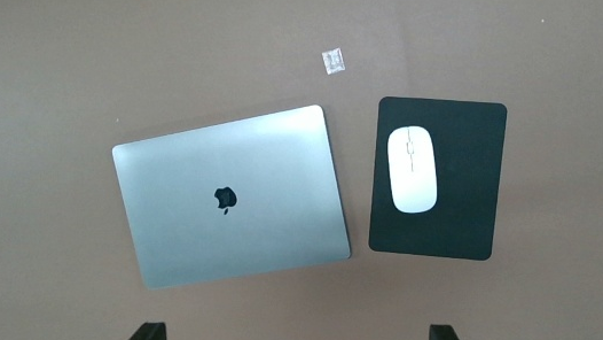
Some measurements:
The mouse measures 5.9 centimetres across.
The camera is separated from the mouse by 57.3 centimetres.
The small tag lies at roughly 57.8 centimetres from the camera.
